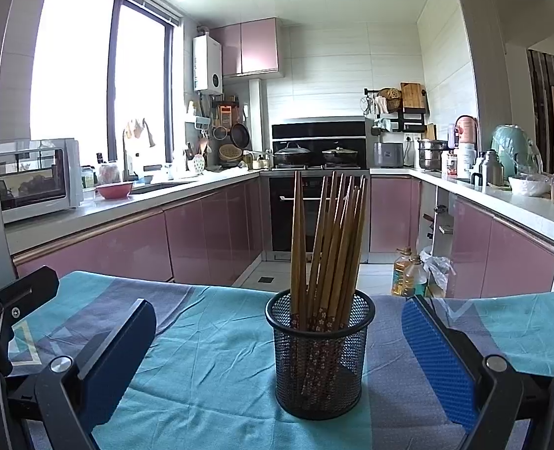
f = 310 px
Depth-wise, the surface at (194, 237) or the surface at (129, 258): which comes first?
Answer: The surface at (129, 258)
For this photo, is the surface at (386, 198) or the matt woven tablecloth at pixel (216, 380) closer to the camera?
Answer: The matt woven tablecloth at pixel (216, 380)
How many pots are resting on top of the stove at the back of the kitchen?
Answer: Two pots
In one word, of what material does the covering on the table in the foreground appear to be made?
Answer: Fabric
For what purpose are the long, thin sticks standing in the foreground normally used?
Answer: Picking up and eating food
